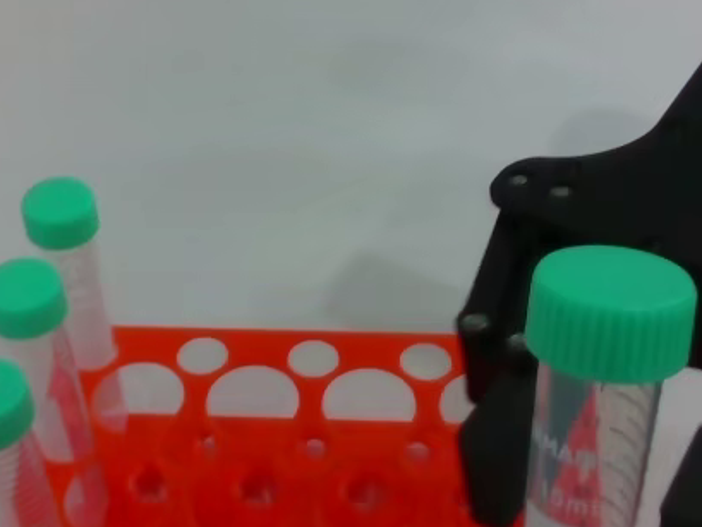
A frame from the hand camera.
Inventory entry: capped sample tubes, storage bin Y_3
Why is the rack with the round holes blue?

It isn't blue; it's red.

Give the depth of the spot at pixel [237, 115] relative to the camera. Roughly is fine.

54 cm

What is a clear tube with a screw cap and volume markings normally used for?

It is normally used to hold, measure and store small liquid samples.

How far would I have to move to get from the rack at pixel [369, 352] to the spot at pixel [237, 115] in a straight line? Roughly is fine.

23 cm

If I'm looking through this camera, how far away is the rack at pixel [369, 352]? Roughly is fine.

34 cm

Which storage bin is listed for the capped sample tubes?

Bin Y_3

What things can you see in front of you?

I can see clear tubes with green caps, a red rack with holes, parts of a black gripper and a pale surface behind them.

